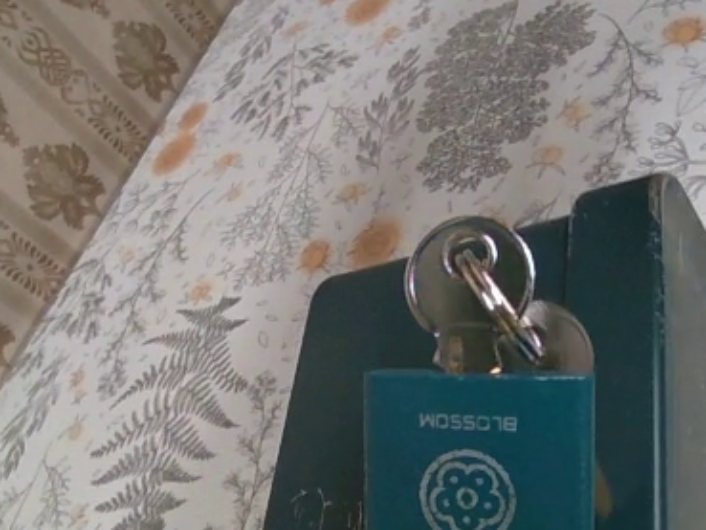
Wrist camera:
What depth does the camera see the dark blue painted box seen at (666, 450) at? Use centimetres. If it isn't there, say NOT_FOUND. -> ~10.5 centimetres
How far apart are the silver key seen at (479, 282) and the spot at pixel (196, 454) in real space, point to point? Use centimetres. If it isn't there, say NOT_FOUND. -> ~31.2 centimetres
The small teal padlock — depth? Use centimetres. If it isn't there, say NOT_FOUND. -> ~7.6 centimetres
